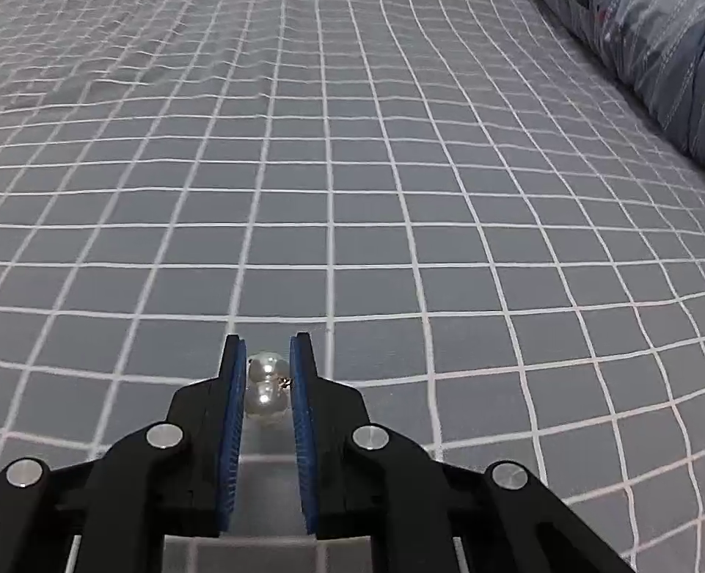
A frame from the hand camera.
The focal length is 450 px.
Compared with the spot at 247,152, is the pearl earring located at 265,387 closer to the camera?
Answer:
Yep
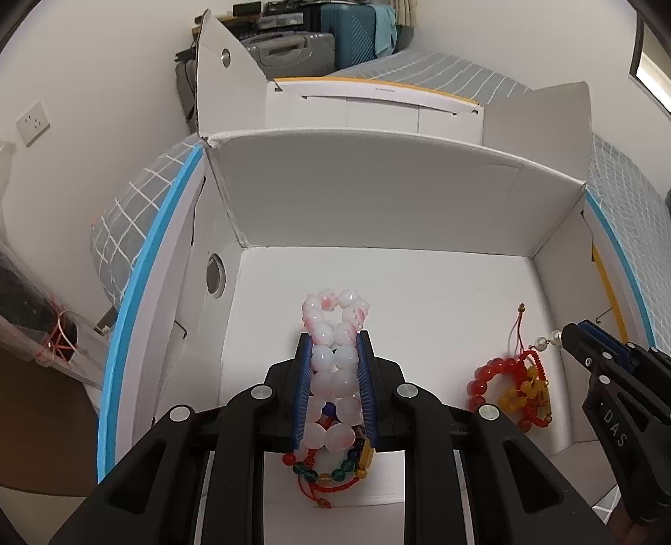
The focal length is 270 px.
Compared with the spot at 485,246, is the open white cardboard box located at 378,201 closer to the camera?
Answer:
Yep
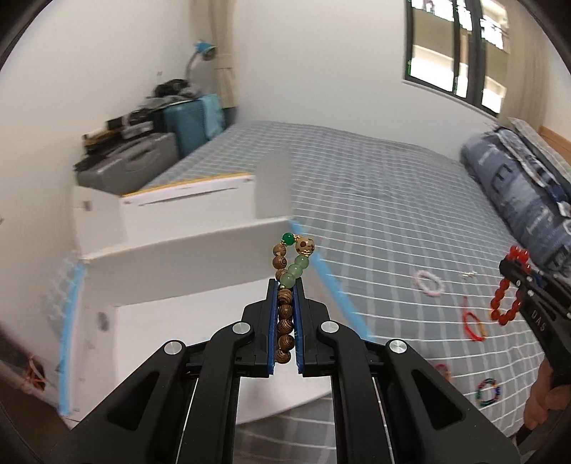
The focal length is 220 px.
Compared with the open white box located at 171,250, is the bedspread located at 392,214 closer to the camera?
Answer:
Nope
